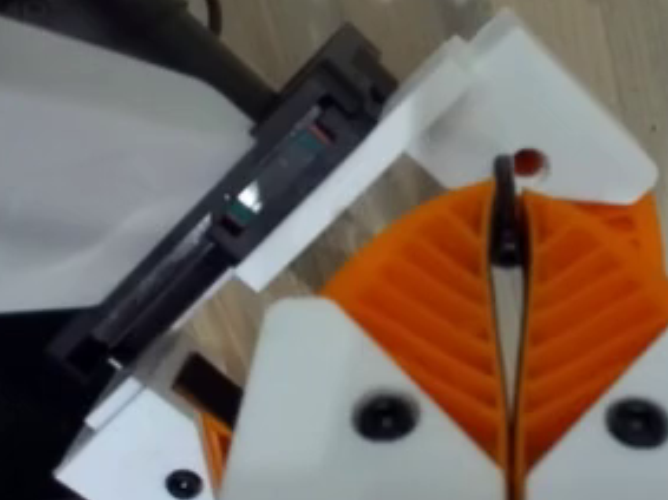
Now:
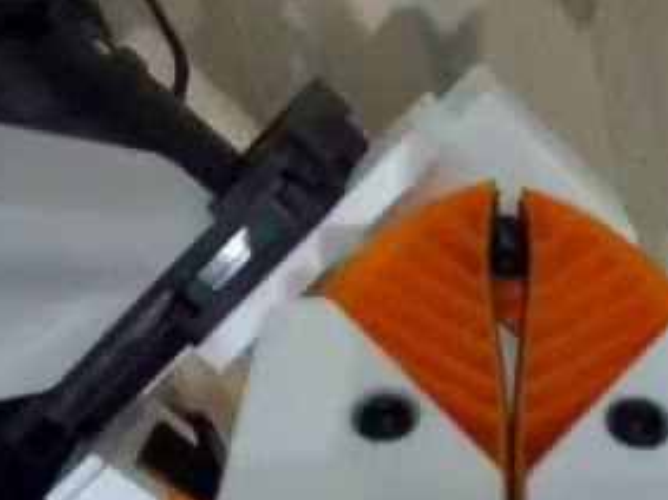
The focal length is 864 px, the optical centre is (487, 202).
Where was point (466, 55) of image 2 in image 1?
[482, 15]
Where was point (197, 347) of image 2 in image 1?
[237, 269]
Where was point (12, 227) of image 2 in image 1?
[80, 126]
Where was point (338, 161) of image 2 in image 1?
[373, 92]
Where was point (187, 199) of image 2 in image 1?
[228, 123]
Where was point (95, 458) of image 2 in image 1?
[133, 382]
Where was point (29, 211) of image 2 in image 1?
[96, 111]
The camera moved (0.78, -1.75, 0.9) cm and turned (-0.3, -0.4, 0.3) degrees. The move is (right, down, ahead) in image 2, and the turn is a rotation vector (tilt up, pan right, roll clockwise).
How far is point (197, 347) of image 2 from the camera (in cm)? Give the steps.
Same point in image 1: (237, 269)
Lens distortion: small
With the camera's turn undone = (237, 269) rotated by (0.3, 0.4, -0.3) degrees = (244, 266)
Parallax in y = 266 - 347 = -81 px
Pixels from centre = 266 - 202 = 64 px
Depth = (focal length · move down - pixels from centre · move ahead) / parallax = (864 · (-1.75) - 64 · 0.9) / (-81) = (-1512 - 57.6) / (-81) = -1569.6 / (-81) = 19.4 cm
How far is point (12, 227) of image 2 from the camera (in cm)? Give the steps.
Same point in image 1: (80, 126)
Lens distortion: small
With the camera's turn undone = (80, 126) rotated by (0.3, 0.4, -0.3) degrees = (87, 124)
Parallax in y = 124 - 227 = -103 px
Pixels from centre = 124 - 202 = -78 px
Depth = (focal length · move down - pixels from centre · move ahead) / parallax = (864 · (-1.75) - (-78) · 0.9) / (-103) = (-1512 - (-70.2)) / (-103) = -1441.8 / (-103) = 14.0 cm
